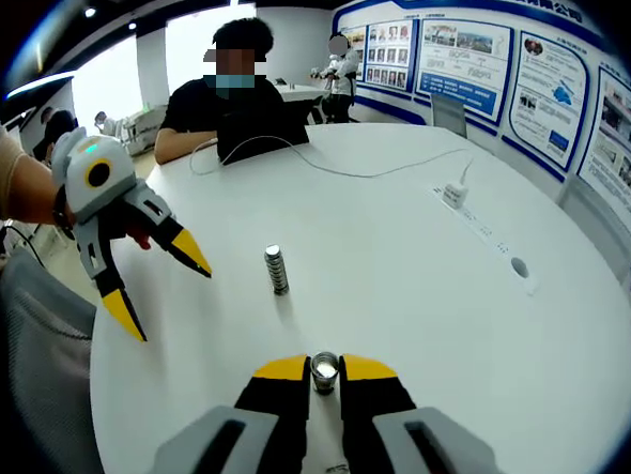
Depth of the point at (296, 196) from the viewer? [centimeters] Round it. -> 35 cm
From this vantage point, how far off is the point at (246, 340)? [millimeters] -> 179 mm
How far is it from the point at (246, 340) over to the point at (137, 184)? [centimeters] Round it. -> 19 cm
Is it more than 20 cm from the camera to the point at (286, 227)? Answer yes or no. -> yes
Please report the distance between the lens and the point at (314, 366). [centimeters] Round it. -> 11 cm
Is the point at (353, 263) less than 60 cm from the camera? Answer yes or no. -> yes
